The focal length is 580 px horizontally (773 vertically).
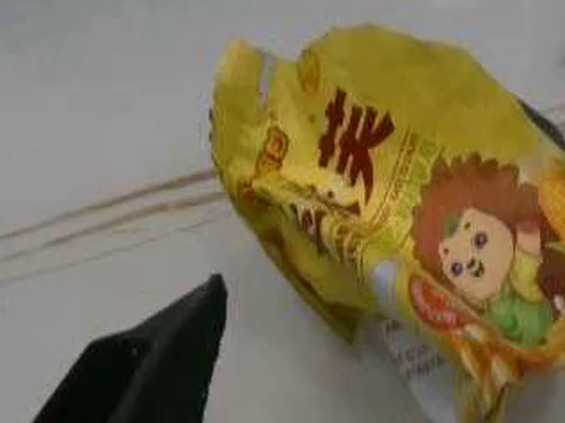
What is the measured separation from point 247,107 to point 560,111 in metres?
0.10

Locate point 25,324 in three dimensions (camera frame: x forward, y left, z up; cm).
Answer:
(18.9, 7.6, -2.6)

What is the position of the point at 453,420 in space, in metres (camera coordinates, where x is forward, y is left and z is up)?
(0.118, -0.037, -0.034)

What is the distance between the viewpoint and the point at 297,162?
13.9 cm

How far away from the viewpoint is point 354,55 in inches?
5.44

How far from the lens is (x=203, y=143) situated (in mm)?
220

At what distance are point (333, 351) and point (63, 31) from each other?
228 mm

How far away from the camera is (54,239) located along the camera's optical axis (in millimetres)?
211

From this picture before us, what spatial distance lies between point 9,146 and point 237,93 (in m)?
0.15

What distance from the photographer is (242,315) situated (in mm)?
162

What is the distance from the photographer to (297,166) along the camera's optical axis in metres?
0.14

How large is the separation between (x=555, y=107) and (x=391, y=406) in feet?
0.32

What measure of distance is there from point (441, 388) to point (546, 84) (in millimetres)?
101

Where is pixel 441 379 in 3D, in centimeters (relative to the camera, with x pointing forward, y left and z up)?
(12.3, -3.6, -2.8)

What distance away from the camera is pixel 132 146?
9.16 inches

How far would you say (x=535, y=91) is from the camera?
182 millimetres

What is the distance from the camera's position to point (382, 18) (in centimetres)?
23.7
